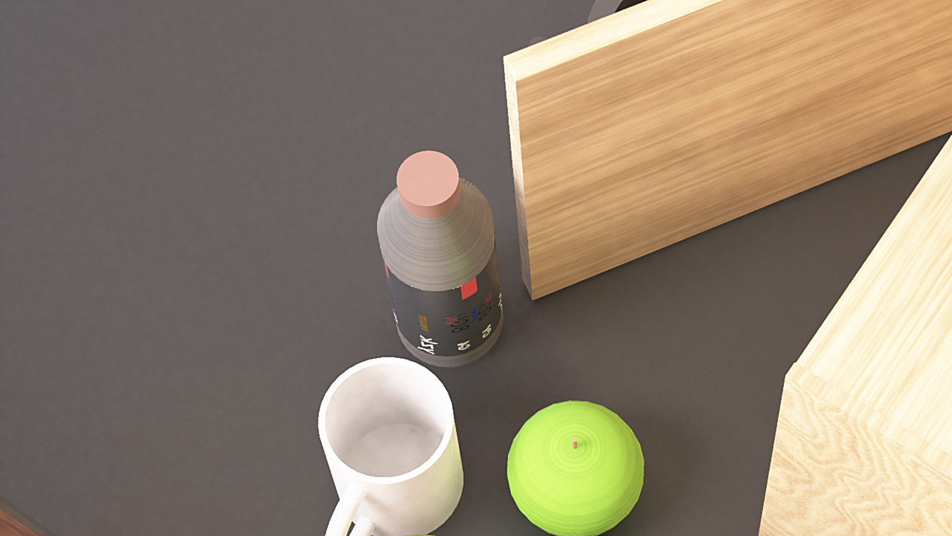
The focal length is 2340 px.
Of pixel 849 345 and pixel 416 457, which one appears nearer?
pixel 849 345

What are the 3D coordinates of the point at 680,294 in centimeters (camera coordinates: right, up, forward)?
(11.2, -1.4, 127.4)

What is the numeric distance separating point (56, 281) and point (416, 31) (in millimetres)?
251

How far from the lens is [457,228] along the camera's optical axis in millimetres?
1146

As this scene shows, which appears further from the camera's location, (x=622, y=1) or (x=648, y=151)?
(x=622, y=1)

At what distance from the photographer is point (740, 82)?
1.15 metres

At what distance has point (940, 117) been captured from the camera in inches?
50.49

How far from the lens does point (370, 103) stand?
4.382 feet

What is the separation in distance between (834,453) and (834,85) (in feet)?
0.80

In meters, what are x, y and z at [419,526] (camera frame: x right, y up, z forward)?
(-0.029, -0.134, 1.210)

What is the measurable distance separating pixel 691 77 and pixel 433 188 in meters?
0.14

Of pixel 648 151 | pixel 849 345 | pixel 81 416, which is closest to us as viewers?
pixel 849 345

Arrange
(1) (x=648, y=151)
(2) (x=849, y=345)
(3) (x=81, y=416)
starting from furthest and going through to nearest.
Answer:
(3) (x=81, y=416)
(1) (x=648, y=151)
(2) (x=849, y=345)

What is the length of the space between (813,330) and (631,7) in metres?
0.27

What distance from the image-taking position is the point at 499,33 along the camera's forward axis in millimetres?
1351

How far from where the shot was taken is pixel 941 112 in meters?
1.28

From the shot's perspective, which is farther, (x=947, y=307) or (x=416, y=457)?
(x=416, y=457)

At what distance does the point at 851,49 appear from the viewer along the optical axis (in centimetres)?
116.7

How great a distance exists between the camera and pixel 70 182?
132.5cm

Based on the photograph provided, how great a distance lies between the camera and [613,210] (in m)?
1.22

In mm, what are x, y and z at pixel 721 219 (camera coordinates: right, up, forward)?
(134, 26, 1283)

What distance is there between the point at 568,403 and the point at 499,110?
0.21 m

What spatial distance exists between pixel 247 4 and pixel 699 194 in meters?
0.30
